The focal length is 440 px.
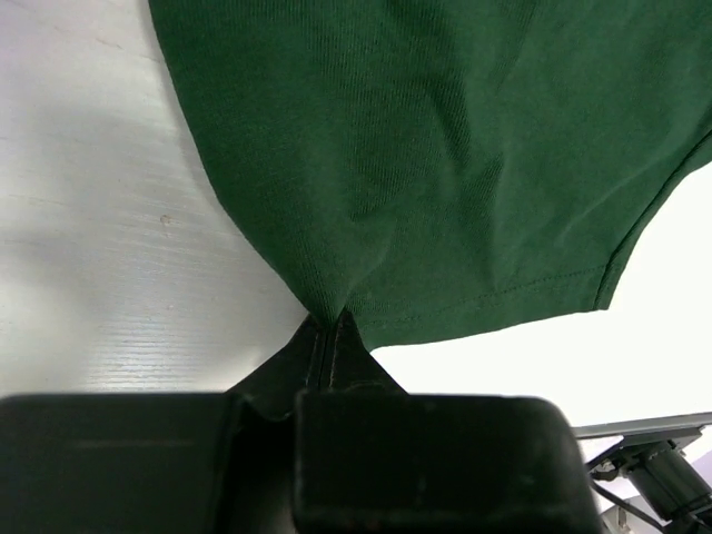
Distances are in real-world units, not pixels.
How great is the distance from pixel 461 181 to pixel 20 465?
0.433ft

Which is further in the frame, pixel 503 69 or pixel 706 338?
pixel 706 338

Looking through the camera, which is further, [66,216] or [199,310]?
[199,310]

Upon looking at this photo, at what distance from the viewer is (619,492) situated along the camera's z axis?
0.55 metres

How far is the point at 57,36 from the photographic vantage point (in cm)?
8.3

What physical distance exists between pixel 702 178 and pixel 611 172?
2.35 inches

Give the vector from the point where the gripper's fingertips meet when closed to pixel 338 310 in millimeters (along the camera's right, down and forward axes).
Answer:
(2, -3, 0)

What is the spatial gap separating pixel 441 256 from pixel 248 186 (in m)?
0.08

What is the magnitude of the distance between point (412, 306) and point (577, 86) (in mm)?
95

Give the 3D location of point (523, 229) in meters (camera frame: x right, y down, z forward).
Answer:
(0.068, -0.016, 0.168)

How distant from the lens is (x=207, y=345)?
15.4 cm

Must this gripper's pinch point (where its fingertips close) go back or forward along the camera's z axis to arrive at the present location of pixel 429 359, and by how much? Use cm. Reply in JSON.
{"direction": "forward", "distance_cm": 6.1}

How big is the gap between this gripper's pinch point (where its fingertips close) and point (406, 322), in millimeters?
44

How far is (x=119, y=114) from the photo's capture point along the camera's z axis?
0.10 metres

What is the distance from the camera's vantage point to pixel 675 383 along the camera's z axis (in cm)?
38.7

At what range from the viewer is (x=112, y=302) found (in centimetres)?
12.8

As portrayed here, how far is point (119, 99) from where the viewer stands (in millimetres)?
94

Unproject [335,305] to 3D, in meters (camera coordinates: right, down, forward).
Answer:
(-0.004, 0.012, 0.148)

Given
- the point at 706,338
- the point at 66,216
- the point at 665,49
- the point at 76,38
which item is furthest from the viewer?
the point at 706,338

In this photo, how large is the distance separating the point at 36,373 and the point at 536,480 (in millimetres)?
155

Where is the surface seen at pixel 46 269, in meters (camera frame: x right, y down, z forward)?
(-0.080, 0.000, 0.114)

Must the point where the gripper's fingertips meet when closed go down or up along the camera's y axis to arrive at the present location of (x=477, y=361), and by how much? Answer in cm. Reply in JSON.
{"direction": "down", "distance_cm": 3.0}

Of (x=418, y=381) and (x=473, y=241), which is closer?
(x=473, y=241)

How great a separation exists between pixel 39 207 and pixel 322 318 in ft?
0.26

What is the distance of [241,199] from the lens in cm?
11.8

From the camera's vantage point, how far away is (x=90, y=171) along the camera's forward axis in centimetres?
10.1

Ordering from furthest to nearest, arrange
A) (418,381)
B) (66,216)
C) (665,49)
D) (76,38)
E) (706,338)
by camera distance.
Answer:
(706,338)
(418,381)
(665,49)
(66,216)
(76,38)
